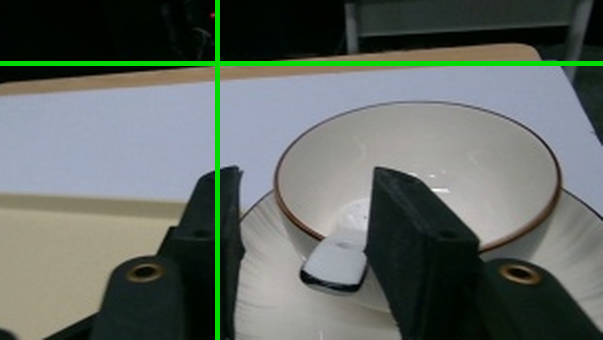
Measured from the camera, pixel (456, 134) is 22.7 cm away.
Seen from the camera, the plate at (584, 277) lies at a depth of 19.6 cm.
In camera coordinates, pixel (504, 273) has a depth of 7.2 cm.
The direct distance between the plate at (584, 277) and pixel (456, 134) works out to 8.5 cm.
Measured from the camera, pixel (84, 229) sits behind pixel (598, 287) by 11.1 cm.
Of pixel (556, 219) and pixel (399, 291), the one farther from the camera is pixel (556, 219).
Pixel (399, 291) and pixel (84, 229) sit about 27.8 cm from each other.
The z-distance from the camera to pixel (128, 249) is 27.7 cm.
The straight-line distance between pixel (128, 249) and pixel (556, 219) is 24.7 cm.
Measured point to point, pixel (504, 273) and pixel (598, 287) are 15.2 cm apart.
